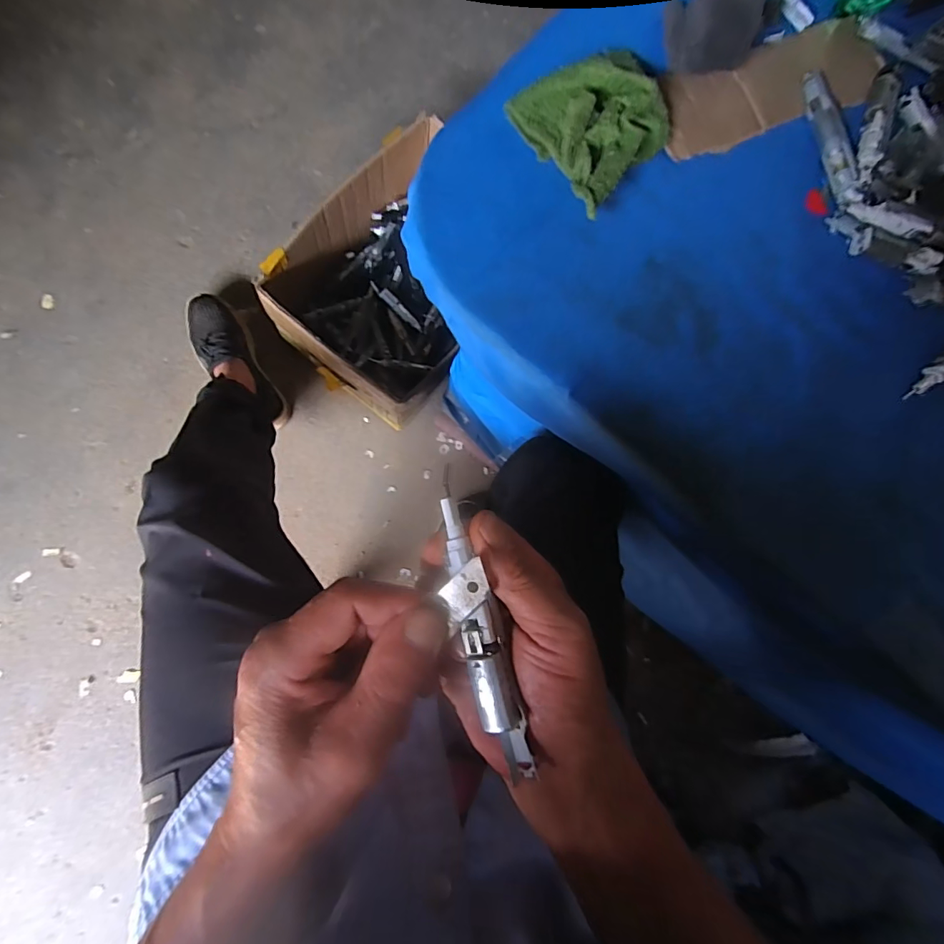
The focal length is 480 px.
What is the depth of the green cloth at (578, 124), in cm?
33.8
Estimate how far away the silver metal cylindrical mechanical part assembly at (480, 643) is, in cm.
22.1
